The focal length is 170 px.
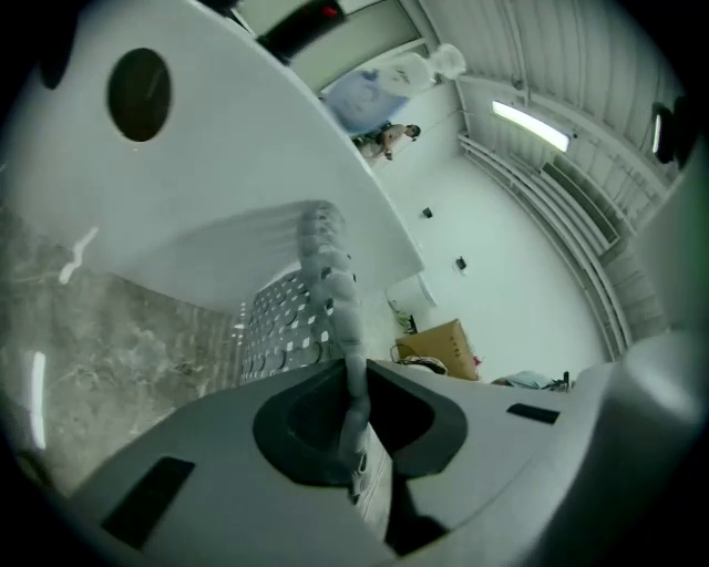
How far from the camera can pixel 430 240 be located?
7.971ft

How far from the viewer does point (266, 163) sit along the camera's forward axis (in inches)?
5.65

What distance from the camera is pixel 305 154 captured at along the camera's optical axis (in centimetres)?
14.6

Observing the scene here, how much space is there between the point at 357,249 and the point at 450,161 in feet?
12.534

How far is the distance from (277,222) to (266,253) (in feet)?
0.230

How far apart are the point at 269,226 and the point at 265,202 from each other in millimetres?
40

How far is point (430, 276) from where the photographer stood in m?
2.281

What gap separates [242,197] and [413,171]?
3.535 metres

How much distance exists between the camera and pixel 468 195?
2272 millimetres

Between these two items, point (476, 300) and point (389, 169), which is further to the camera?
point (389, 169)

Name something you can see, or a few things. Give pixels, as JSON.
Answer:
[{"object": "mat", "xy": [334, 291]}]

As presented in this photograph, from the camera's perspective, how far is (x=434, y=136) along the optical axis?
2.248m

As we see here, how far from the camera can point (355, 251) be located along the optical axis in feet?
0.965

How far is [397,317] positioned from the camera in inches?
75.34

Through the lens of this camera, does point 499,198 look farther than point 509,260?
Yes

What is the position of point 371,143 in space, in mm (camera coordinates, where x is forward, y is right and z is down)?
(2037, 265, -2023)

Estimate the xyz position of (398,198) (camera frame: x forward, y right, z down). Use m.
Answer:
(2.993, 0.865, -1.600)

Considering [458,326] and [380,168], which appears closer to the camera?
[458,326]
